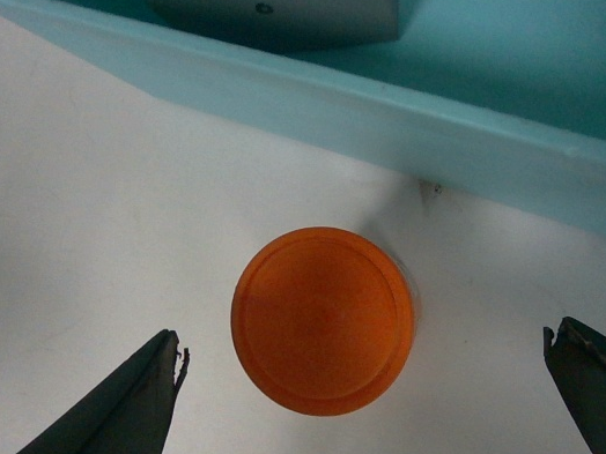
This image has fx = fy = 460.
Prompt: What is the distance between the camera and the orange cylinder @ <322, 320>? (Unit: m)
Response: 0.113 meters.

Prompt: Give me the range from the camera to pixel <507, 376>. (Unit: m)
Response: 0.171 meters.

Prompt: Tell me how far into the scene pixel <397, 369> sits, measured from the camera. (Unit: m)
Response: 0.107 meters.

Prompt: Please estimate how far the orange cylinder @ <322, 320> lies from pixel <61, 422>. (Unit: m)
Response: 0.059 meters.

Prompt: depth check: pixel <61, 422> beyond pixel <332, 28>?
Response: No.

